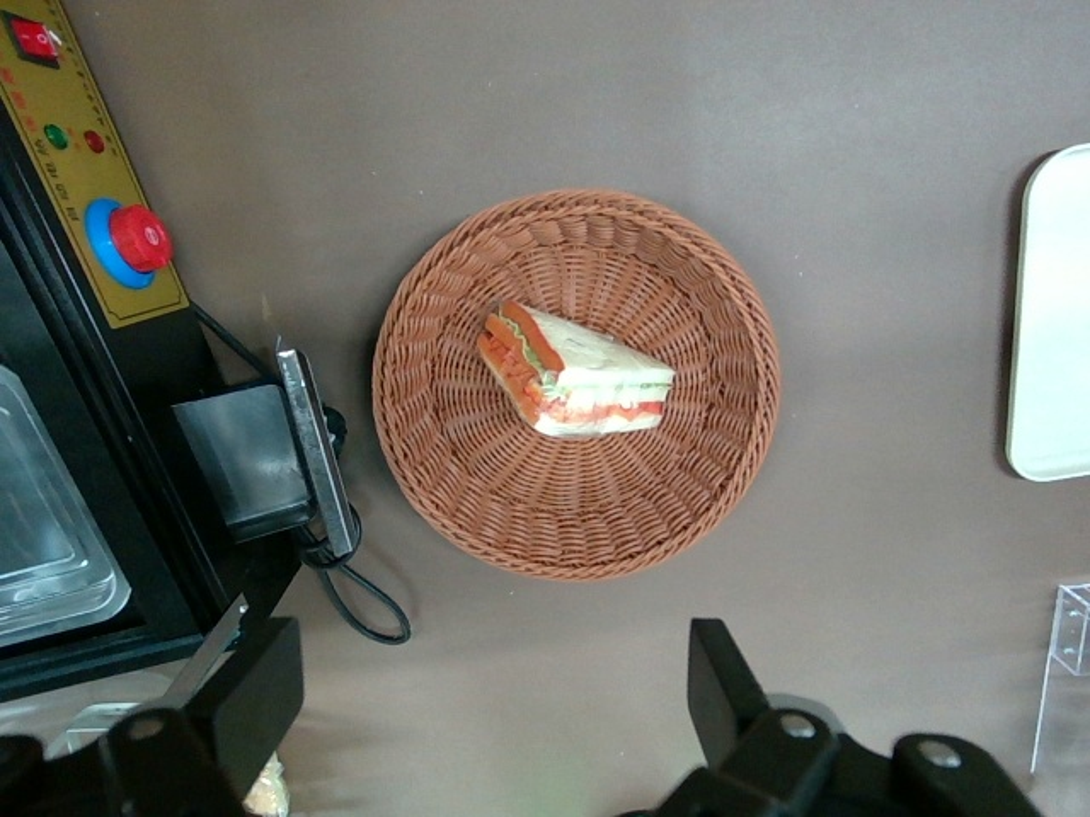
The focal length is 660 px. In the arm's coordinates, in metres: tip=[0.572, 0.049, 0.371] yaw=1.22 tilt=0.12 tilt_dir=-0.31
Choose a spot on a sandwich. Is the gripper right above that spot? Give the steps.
Sandwich: pixel (579, 377)
Where the gripper would land: (525, 383)
Offset right in the image ~ 0.033 m
Offset up in the image ~ 0.007 m
Image right, in the arm's axes = (cos(yaw), sin(yaw)) = (cos(1.22), sin(1.22)) = (0.344, 0.939)
Image up, in the arm's axes = (-sin(yaw), cos(yaw)) = (-0.939, 0.344)
Move = offset right * image right + offset up * image up = 0.033 * (0.344, 0.939) + 0.007 * (-0.939, 0.344) = (0.005, 0.033) m
Target = tip + move = (0.572, 0.049) + (0.005, 0.033) = (0.577, 0.082) m
Distance to move = sqrt(0.005**2 + 0.033**2) = 0.033 m
Lined up (within 0.02 m)? 0.033 >= 0.02, so no
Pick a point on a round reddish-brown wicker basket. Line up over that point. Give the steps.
Round reddish-brown wicker basket: pixel (426, 462)
Where the gripper would land: (525, 383)
Offset right in the image ~ -0.080 m
Offset up in the image ~ -0.080 m
Image right, in the arm's axes = (cos(yaw), sin(yaw)) = (cos(1.22), sin(1.22)) = (0.344, 0.939)
Image up, in the arm's axes = (-sin(yaw), cos(yaw)) = (-0.939, 0.344)
Move = offset right * image right + offset up * image up = -0.080 * (0.344, 0.939) + (-0.080) * (-0.939, 0.344) = (0.048, -0.103) m
Target = tip + move = (0.572, 0.049) + (0.048, -0.103) = (0.620, -0.054) m
Distance to move = sqrt(0.048**2 + (-0.103)**2) = 0.114 m
Lined up before moving (within 0.02 m)? 0.114 >= 0.02, so no
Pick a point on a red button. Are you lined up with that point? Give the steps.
Red button: pixel (126, 240)
Where the gripper would land: (525, 383)
Offset right in the image ~ -0.246 m
Offset up in the image ~ 0.089 m
Image right, in the arm's axes = (cos(yaw), sin(yaw)) = (cos(1.22), sin(1.22)) = (0.344, 0.939)
Image up, in the arm's axes = (-sin(yaw), cos(yaw)) = (-0.939, 0.344)
Move = offset right * image right + offset up * image up = -0.246 * (0.344, 0.939) + 0.089 * (-0.939, 0.344) = (-0.168, -0.200) m
Target = tip + move = (0.572, 0.049) + (-0.168, -0.200) = (0.404, -0.151) m
Distance to move = sqrt((-0.168)**2 + (-0.200)**2) = 0.261 m
Lined up (within 0.02 m)? 0.261 >= 0.02, so no
